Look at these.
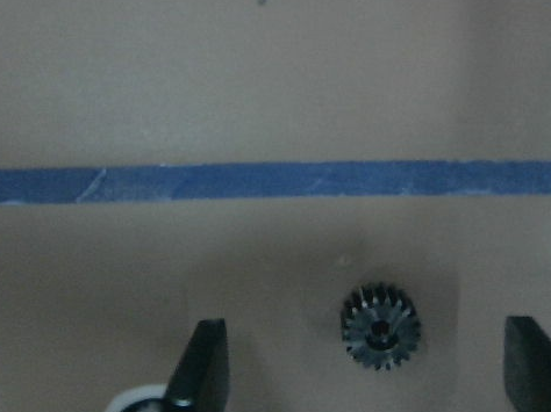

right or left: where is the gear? right
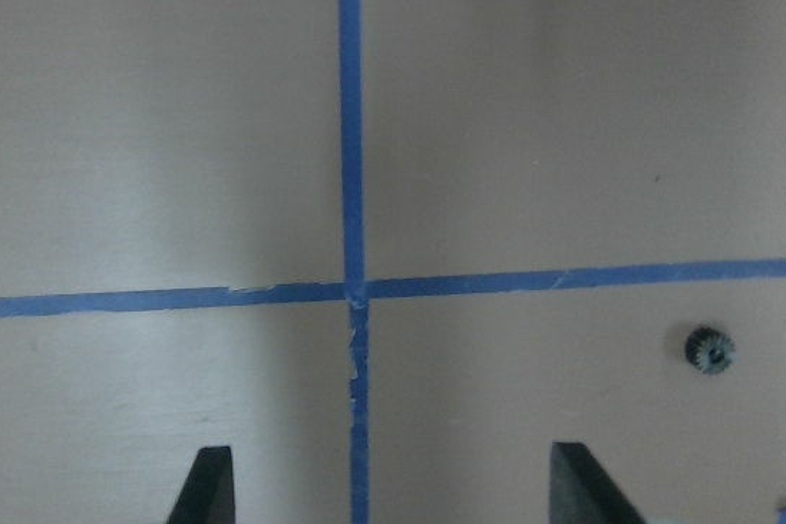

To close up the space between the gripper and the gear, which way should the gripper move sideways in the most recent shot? right
